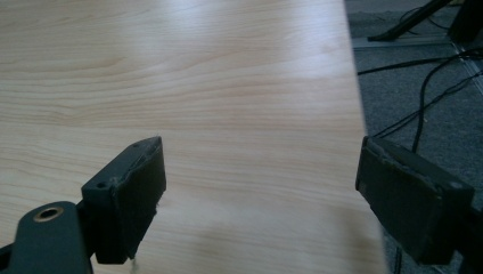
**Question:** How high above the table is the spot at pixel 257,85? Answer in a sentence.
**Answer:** Measured up from the table, the spot at pixel 257,85 is at 0.0 cm.

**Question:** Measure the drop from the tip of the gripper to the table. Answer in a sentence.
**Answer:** To bring its tips level with the table, the hand must descend 2.3 cm.

